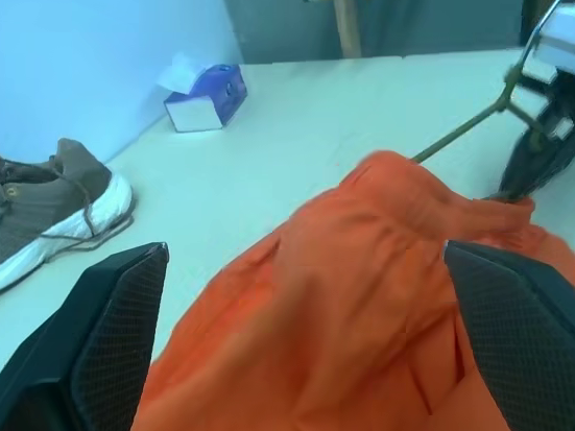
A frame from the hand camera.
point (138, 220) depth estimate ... 50 cm
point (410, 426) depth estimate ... 22 cm
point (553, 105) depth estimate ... 28 cm
